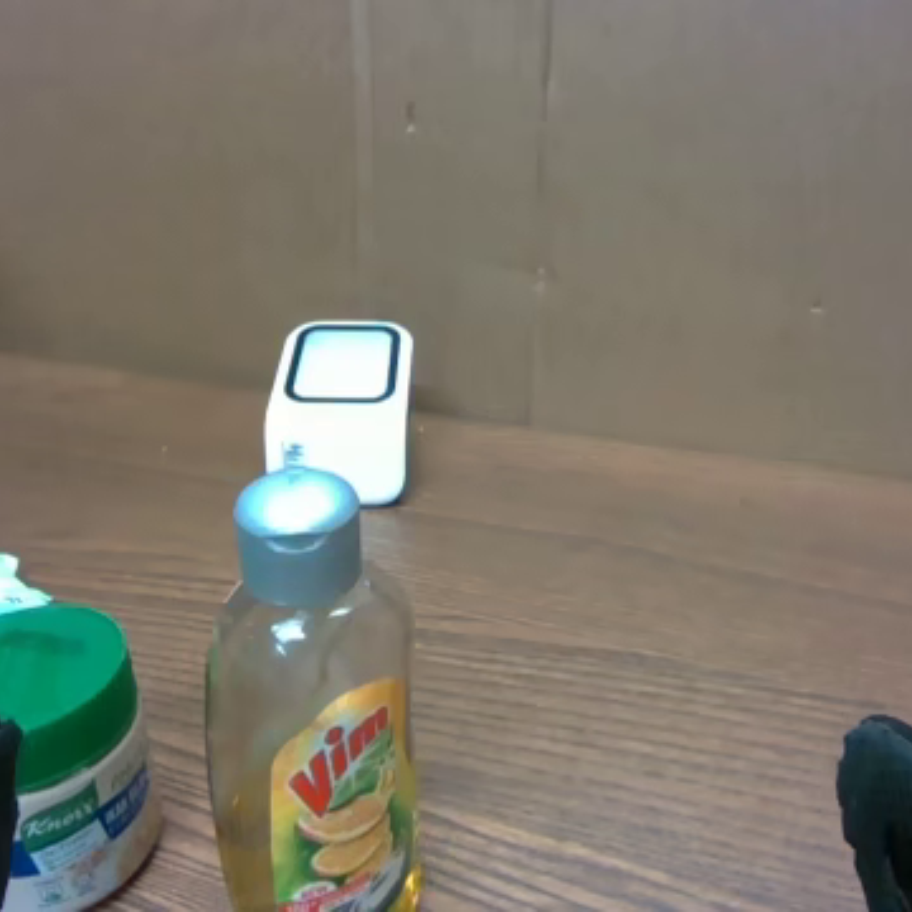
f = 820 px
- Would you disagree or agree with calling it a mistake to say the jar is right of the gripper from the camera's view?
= agree
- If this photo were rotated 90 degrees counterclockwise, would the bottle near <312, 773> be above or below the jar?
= above
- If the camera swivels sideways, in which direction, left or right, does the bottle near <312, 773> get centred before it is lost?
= left
